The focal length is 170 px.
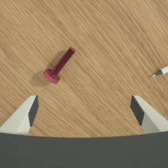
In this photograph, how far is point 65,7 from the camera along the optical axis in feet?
0.78

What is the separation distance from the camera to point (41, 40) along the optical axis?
257 millimetres

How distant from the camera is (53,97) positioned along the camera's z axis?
0.30 metres

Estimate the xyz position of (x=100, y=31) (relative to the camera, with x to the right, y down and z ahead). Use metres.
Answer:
(0.027, -0.083, 0.255)

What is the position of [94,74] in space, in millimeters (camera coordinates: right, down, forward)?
(18, -16, 285)

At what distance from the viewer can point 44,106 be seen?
1.016 ft

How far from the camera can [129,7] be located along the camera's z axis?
0.24 meters

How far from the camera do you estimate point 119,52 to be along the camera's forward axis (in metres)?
0.27

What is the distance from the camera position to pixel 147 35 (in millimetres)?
259

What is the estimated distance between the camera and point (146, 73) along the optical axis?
0.944 ft

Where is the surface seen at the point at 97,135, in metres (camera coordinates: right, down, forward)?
(0.029, 0.111, 0.344)

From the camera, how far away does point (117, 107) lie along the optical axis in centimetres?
31.6
